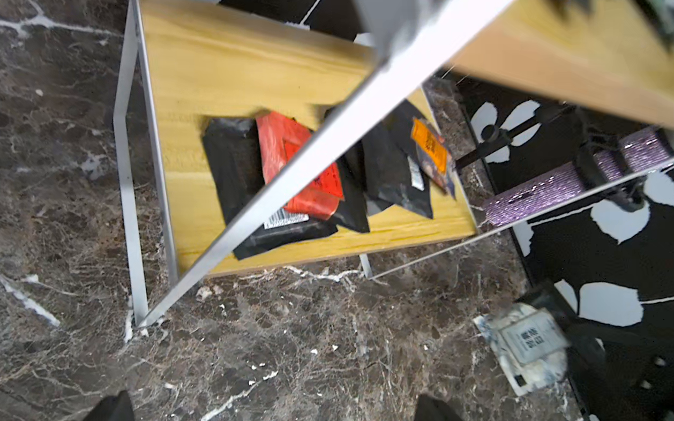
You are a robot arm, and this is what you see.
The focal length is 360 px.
What's the depth of the point at 451,361 in this frame in inches?

20.5 inches

The point at 451,361 to the point at 58,416, how far in inches?

18.0 inches

Check whether the distance from the camera to the point at 290,250 is below 20 inches.

yes

Could you estimate how far the point at 316,53 is from the camera in inches?

12.7 inches

